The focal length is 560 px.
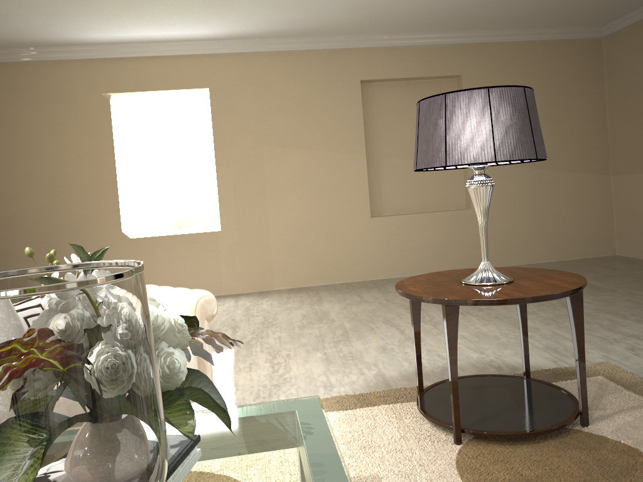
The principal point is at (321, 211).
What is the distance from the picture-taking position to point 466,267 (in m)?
5.56

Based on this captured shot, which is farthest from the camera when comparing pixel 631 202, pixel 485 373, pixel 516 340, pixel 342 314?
pixel 631 202

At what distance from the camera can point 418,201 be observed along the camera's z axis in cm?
563

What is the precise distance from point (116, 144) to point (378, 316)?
2982mm

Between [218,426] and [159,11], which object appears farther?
[218,426]

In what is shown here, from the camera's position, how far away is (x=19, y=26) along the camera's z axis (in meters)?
4.36

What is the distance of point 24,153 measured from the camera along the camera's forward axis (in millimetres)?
4970

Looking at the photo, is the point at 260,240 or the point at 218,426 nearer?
the point at 260,240

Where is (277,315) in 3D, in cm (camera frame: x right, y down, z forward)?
(-33, 78, 413)

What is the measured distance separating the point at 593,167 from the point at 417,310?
4.35 m

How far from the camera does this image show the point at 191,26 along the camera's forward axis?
469 centimetres

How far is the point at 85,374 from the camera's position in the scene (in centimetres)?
53

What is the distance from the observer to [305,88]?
5.30m

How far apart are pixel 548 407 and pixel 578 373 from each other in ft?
0.58

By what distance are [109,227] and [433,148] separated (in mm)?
3941

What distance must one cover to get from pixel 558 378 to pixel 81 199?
4238 mm

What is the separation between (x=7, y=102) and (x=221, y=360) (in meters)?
3.41

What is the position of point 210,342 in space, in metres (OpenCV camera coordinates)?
(-0.24, 0.29, 1.21)

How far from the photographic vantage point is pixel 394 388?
239 cm

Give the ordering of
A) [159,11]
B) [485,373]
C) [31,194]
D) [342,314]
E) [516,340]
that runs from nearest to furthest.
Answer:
1. [485,373]
2. [516,340]
3. [342,314]
4. [159,11]
5. [31,194]

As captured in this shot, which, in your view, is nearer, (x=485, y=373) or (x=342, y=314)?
(x=485, y=373)

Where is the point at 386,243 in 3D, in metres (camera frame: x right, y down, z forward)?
(0.64, 0.32, 5.44)

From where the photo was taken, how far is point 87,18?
430 centimetres
